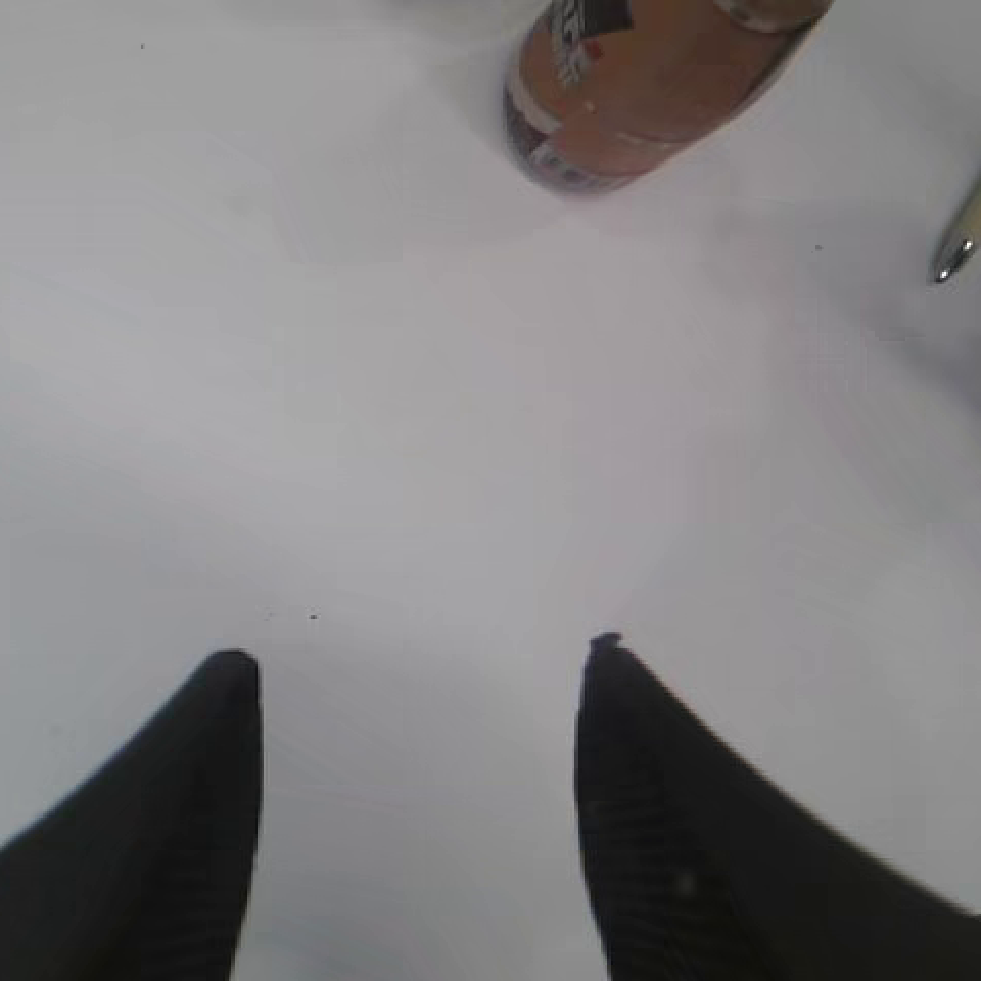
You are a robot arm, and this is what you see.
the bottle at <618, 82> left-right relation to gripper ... Right
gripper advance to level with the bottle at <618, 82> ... 16.9 cm
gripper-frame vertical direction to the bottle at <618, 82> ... Up
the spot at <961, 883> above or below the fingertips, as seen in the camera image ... Below
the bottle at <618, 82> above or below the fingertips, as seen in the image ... Above
